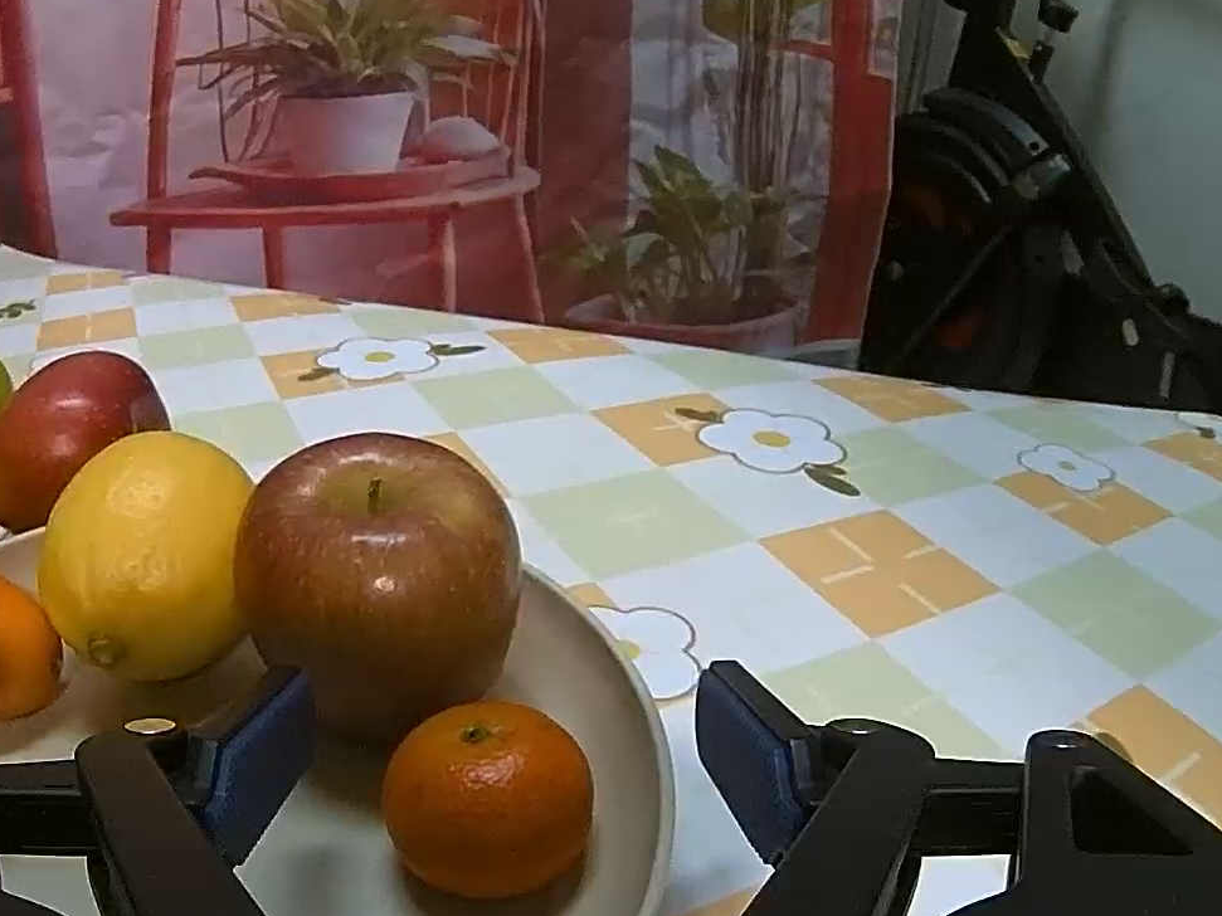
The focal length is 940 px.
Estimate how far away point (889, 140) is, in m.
1.121
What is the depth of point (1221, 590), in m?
0.242
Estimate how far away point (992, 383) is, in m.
1.149
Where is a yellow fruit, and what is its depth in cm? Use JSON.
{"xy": [140, 537], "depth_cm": 19.3}
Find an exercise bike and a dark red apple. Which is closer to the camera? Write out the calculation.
Exercise bike: at (1013, 276), depth ≈ 107.0 cm
Dark red apple: at (376, 555), depth ≈ 17.6 cm
Compare the depths: 17.6 < 107.0
Closer: dark red apple
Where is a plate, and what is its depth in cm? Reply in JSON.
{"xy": [321, 872], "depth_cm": 16.5}
